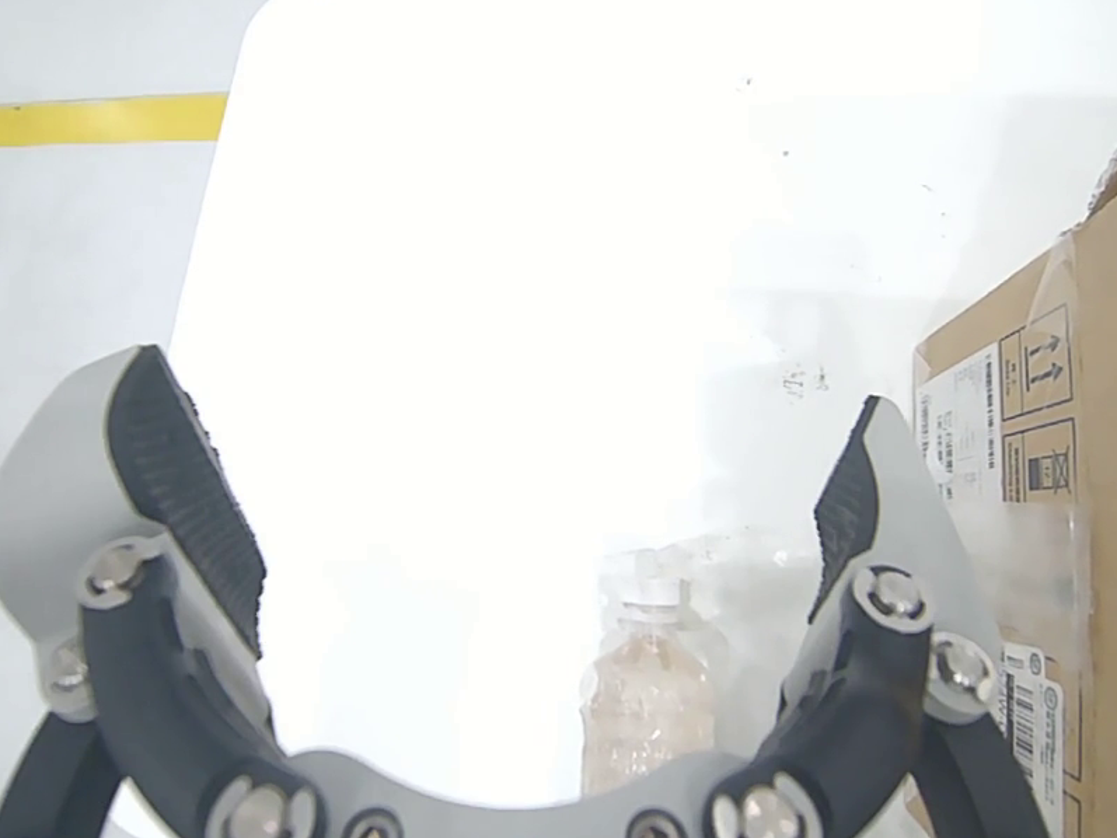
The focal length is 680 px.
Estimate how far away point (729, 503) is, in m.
0.367
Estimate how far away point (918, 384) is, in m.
0.350
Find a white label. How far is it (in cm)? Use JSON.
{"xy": [960, 402], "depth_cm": 29.3}
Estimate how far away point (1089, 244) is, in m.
0.203
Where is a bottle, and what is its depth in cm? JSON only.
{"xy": [649, 711], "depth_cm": 32.0}
